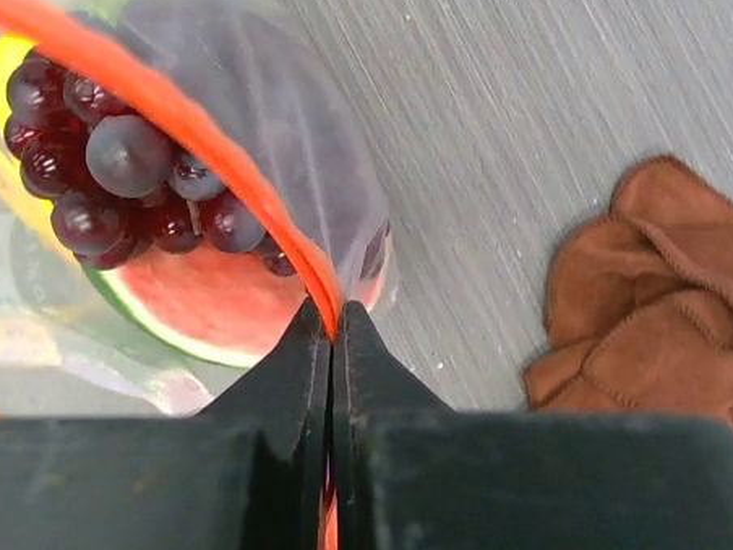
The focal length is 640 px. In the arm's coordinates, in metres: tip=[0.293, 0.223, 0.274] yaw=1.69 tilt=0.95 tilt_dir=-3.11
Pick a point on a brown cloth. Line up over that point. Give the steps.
Brown cloth: pixel (680, 310)
Where the gripper would land: (288, 289)
Error right in the image ≈ 0.230 m
Error up in the image ≈ -0.011 m
Image right, in the arm's axes = (cos(yaw), sin(yaw)) = (cos(1.69), sin(1.69)) = (-0.119, 0.993)
Image up, in the arm's axes = (-sin(yaw), cos(yaw)) = (-0.993, -0.119)
Move = error right × image right + error up × image up = 0.230 × (-0.119, 0.993) + (-0.011) × (-0.993, -0.119) = (-0.016, 0.230) m
New position = tip + move = (0.293, 0.223) + (-0.016, 0.230) = (0.277, 0.453) m
Length of the move = √((-0.016)² + 0.230²) = 0.231 m
Lined up before moving (within 0.02 m)? 0.231 ≥ 0.02, so no
